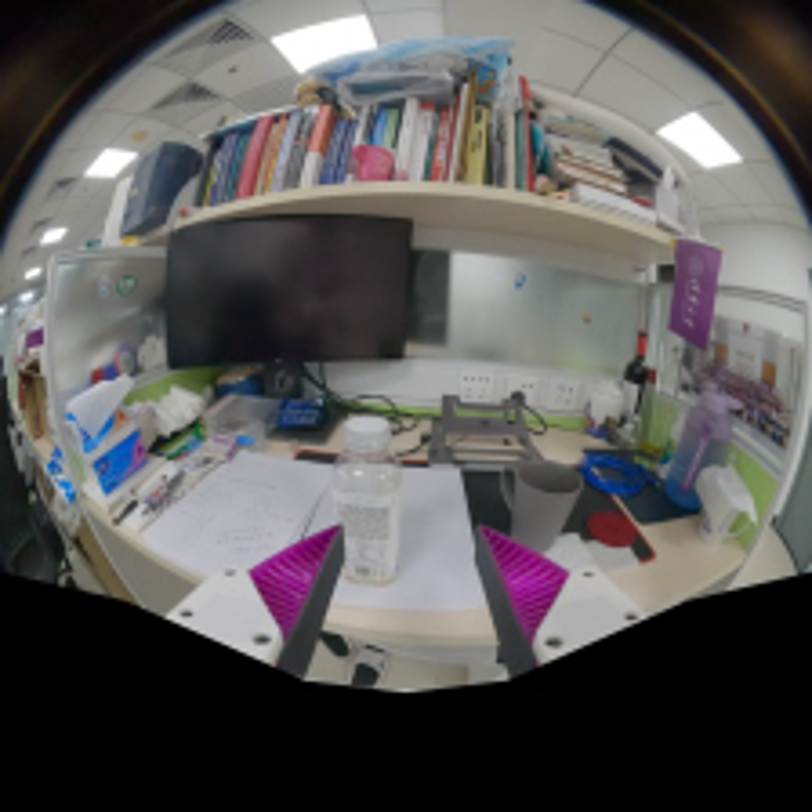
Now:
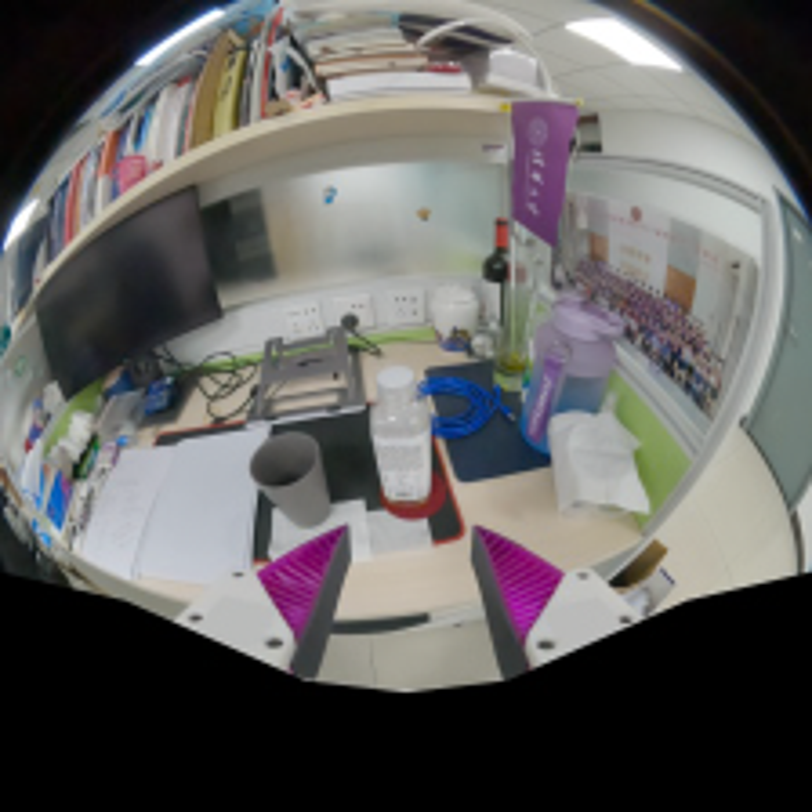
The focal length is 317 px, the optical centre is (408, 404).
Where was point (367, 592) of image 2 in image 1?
hidden
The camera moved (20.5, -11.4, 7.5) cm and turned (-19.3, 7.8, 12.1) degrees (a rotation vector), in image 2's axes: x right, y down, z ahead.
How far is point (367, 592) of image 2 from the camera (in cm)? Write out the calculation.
Same point in image 1: hidden, so can't triangulate
Estimated depth ≈ 29.1 cm
